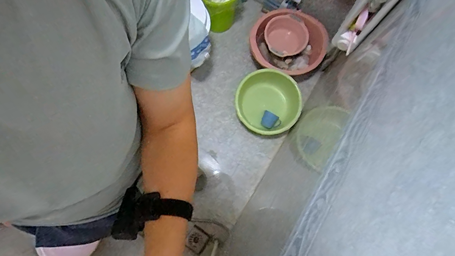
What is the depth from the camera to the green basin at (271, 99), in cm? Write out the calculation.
Edges: (234, 101), (302, 101)
Physical size parallel to the image plane ≈ 39.2 cm
Size in the image = 302 - 234 = 68 px
Focal length ≈ 240 px
Distance = focal length · physical size / size in the image = 240 · 39.2 / 68 = 138.4 cm
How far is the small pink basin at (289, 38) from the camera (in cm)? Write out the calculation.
Edges: (263, 35), (309, 35)
Physical size parallel to the image plane ≈ 30.2 cm
Size in the image = 309 - 263 = 46 px
Distance = focal length · physical size / size in the image = 240 · 30.2 / 46 = 157.6 cm
